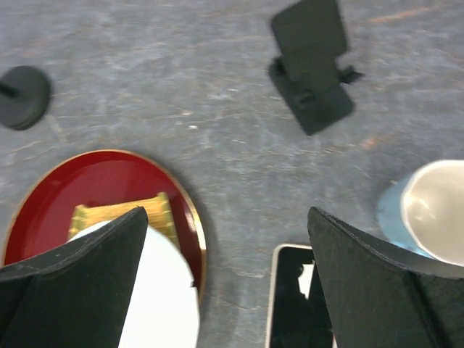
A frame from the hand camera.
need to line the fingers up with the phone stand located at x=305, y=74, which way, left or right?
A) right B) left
A)

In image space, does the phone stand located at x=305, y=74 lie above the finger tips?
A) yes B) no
A)

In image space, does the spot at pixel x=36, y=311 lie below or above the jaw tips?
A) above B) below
B)

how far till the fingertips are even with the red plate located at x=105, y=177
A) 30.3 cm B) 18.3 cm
B)

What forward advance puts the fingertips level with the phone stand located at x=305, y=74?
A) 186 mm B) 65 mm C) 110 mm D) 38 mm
A)

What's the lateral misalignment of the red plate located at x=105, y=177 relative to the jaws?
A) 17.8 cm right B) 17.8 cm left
B)

